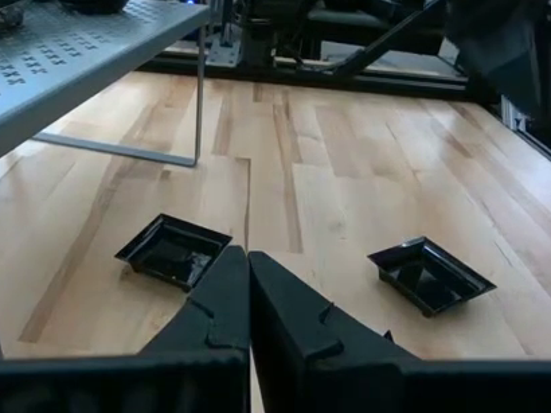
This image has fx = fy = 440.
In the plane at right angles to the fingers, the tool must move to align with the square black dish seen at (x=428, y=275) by 149 mm right and 111 mm down.
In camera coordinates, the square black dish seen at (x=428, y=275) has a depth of 320 mm.
